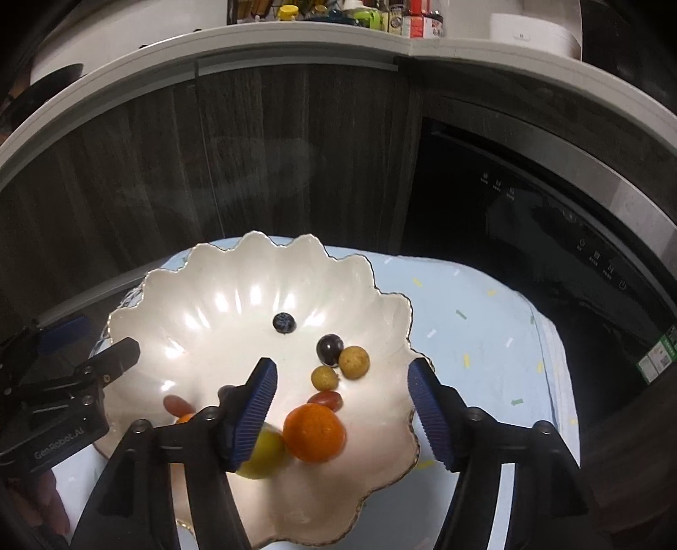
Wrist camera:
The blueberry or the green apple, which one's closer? green apple
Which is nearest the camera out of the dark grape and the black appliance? dark grape
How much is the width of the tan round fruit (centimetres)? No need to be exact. 3
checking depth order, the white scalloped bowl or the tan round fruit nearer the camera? tan round fruit
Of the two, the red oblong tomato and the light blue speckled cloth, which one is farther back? light blue speckled cloth
